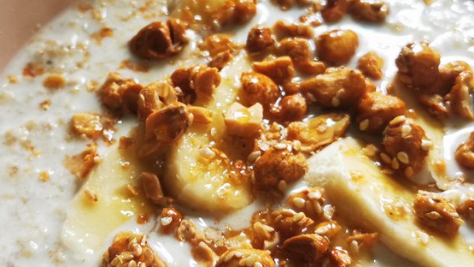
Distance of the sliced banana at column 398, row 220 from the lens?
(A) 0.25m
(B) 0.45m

A

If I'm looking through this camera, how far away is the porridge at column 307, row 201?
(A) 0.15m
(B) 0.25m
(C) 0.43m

B

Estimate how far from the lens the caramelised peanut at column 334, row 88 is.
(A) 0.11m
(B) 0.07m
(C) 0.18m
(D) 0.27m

D

